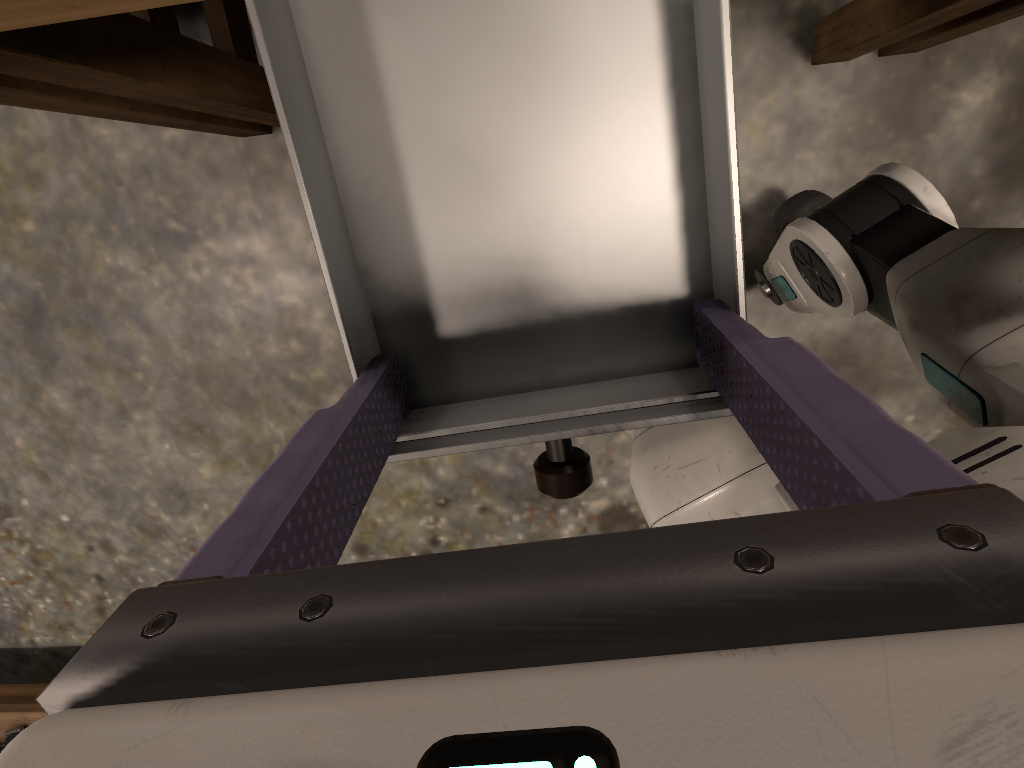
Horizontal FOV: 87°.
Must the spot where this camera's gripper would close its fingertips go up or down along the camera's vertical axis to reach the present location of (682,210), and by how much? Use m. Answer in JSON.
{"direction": "up", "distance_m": 0.052}

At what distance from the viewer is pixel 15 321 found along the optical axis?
3.711ft

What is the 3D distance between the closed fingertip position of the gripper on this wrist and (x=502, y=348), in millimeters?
18

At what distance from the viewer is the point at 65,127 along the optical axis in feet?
3.244

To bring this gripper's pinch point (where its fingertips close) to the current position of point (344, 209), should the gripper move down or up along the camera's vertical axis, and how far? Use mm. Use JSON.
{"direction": "up", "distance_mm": 55}

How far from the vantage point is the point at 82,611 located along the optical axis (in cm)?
140.8

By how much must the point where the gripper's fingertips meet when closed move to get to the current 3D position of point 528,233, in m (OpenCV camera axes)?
(-0.007, -0.045, -0.008)

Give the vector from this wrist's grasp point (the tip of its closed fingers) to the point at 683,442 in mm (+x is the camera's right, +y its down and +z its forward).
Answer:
(137, 61, 265)

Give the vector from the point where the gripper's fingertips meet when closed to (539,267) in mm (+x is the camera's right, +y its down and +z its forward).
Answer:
(-2, -33, -4)

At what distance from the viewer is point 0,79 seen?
1.600ft

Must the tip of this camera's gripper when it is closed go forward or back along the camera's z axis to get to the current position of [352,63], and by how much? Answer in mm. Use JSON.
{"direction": "back", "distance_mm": 21}

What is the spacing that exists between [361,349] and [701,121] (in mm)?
142

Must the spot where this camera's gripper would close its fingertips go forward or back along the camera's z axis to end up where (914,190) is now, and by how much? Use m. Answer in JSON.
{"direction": "forward", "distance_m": 0.300}

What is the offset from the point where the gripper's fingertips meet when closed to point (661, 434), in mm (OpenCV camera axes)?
(124, 57, 290)

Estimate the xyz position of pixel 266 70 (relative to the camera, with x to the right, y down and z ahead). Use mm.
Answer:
(-74, -94, 163)

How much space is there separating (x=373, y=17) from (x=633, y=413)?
159mm

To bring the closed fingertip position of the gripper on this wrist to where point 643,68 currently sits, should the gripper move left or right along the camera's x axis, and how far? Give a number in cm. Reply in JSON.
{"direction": "right", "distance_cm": 3.1}

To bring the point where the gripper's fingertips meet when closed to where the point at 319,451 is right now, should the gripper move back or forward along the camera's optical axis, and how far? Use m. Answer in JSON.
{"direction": "back", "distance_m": 0.063}

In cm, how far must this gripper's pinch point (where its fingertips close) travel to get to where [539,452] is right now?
96.6

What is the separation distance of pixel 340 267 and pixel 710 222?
0.131 m
